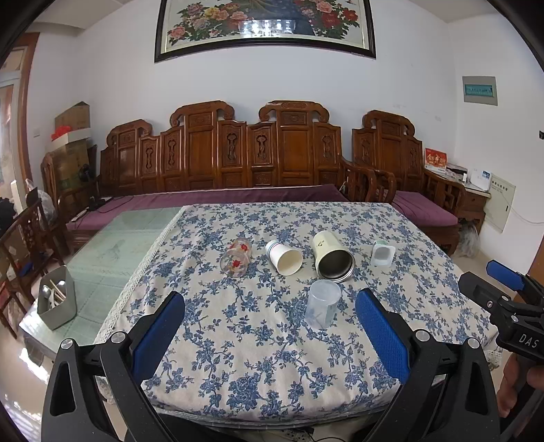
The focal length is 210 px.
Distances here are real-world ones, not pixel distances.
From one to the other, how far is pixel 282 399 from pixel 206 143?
5.216 ft

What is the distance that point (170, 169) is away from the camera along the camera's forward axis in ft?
4.95

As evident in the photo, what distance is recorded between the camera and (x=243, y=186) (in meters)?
1.53

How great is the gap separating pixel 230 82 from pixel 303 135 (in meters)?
0.70

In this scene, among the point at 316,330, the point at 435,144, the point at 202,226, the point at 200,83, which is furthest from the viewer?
the point at 435,144

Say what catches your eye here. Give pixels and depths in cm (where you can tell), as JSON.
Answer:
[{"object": "flowered glass", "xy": [236, 256]}, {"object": "paper cup", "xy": [284, 256], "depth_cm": 48.2}, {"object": "small white pot", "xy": [381, 253], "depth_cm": 51.2}, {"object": "table", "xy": [271, 393], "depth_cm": 24.0}, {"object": "cream tumbler", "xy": [332, 256]}]

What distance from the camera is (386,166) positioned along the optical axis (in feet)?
4.92

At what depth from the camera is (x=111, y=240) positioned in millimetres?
651

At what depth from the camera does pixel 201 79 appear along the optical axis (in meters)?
1.33

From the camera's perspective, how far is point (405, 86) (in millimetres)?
1316

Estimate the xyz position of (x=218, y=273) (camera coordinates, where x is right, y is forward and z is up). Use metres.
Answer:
(-0.133, 0.506, -0.130)

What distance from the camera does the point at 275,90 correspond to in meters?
1.39

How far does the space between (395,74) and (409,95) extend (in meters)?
0.23

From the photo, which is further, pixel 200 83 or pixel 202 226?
pixel 200 83

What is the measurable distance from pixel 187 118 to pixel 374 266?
5.196 ft

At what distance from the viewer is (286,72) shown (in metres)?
1.33

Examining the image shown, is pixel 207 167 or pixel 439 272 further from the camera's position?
pixel 207 167

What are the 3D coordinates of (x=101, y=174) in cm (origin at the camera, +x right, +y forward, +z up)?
(-158.8, 147.9, 46.6)
